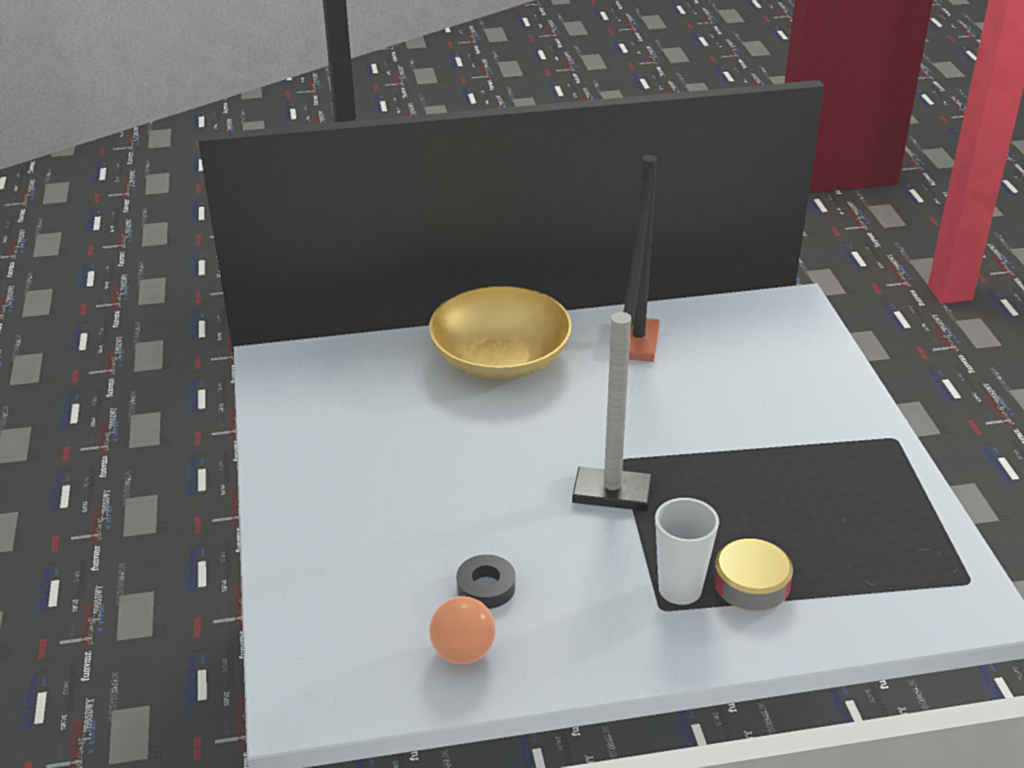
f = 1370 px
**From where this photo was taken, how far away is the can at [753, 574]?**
5 ft from the camera.

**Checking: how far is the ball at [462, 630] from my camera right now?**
Looks like 5 ft.

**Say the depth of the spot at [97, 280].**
Around 10 ft.

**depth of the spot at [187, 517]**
The spot at [187, 517] sits about 8 ft away.

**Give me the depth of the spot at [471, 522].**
5 ft from the camera.

